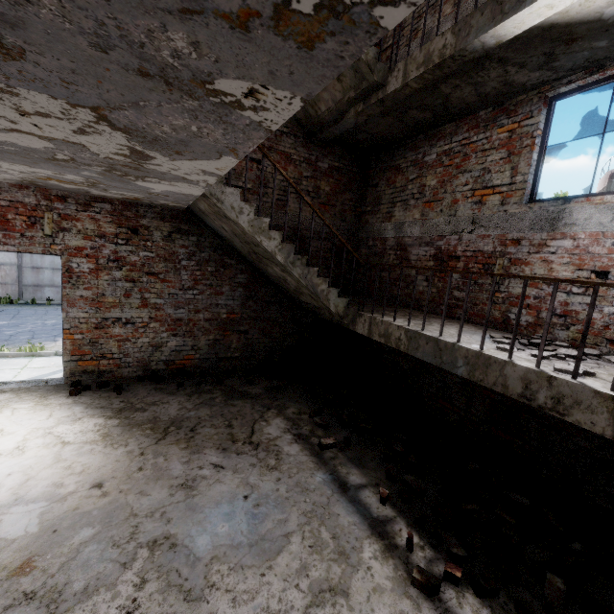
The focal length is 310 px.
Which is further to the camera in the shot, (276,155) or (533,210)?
(276,155)

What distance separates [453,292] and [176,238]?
5.03 metres

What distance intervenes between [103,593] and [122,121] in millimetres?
3204

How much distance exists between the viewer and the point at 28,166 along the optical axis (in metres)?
3.25

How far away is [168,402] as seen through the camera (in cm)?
504

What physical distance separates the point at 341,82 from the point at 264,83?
4.53 meters

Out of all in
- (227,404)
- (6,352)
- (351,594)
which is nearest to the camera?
(351,594)

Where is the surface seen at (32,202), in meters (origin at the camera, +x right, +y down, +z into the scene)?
(-4.20, -1.59, 4.70)

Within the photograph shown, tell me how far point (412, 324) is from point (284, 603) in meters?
3.21

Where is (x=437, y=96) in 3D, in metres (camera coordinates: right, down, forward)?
(1.93, -3.11, 4.54)

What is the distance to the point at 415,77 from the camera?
3.95 meters

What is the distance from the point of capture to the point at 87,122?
5.98ft

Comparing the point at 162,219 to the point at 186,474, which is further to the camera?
the point at 162,219

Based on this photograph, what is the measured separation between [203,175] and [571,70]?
4536mm

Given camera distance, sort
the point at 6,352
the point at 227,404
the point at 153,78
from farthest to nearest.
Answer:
the point at 6,352 → the point at 227,404 → the point at 153,78

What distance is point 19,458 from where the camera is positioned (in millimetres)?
3469

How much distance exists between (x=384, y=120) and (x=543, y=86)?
7.46 ft

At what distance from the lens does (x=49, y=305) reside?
52.6 feet

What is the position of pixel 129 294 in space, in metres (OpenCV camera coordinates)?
(-3.18, -0.23, 5.52)

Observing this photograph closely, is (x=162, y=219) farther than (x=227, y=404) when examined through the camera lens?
Yes

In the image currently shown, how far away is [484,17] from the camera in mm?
3139

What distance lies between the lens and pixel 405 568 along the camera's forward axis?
2654mm

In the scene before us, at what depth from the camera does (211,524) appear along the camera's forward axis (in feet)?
9.46
